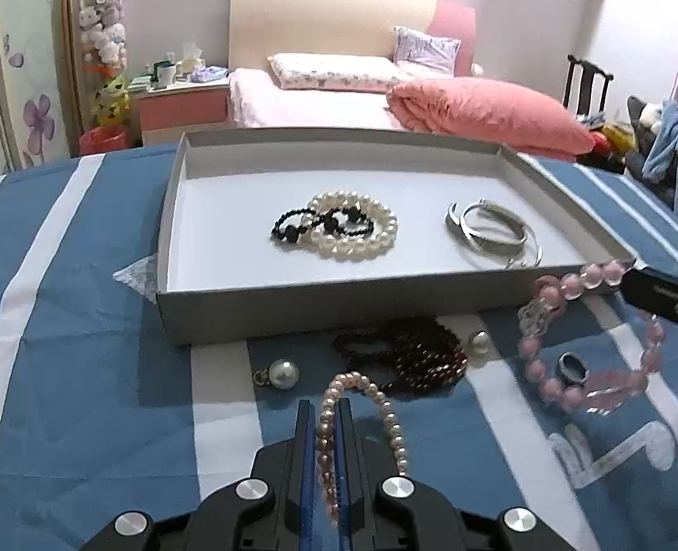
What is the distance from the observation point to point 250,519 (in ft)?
0.211

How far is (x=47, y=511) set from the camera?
0.327 feet

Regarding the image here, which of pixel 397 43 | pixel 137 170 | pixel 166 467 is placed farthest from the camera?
pixel 397 43

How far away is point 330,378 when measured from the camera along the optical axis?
0.173 meters

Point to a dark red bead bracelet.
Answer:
(404, 352)

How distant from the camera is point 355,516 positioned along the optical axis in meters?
0.067

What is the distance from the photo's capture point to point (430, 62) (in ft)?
6.479

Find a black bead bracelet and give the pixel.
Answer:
[290,228]

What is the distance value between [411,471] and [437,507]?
85 millimetres

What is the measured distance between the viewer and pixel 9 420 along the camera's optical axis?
4.88 inches

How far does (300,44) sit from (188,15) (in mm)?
628

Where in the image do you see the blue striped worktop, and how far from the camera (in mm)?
[6, 345], 154 mm

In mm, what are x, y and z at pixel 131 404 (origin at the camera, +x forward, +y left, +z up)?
(146, 90, -54)

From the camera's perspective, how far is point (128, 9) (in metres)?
1.477

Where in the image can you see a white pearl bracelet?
(357,228)

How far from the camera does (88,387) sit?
0.484 ft

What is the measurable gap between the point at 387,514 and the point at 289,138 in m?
0.314

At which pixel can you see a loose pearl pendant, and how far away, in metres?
(282,375), 0.161 metres

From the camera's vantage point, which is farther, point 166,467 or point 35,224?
point 35,224

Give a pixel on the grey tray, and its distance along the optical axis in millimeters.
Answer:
(223,317), 167 millimeters

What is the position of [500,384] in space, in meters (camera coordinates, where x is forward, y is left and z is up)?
(0.181, -0.082, -0.053)

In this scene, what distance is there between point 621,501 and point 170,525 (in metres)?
0.196

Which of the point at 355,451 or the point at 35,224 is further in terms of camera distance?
the point at 35,224
